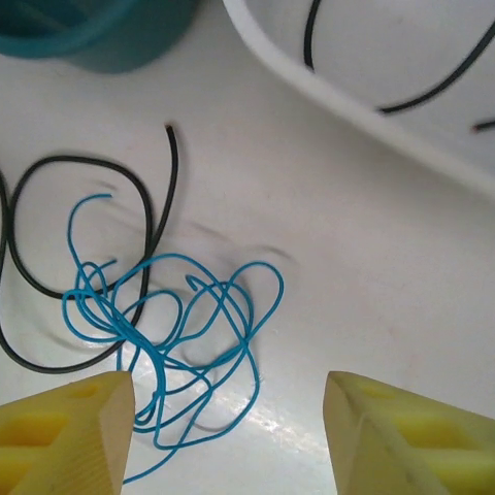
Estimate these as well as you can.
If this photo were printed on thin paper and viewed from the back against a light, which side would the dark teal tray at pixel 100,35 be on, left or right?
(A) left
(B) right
(B) right
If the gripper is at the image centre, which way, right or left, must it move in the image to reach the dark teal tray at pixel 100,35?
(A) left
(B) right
(A) left
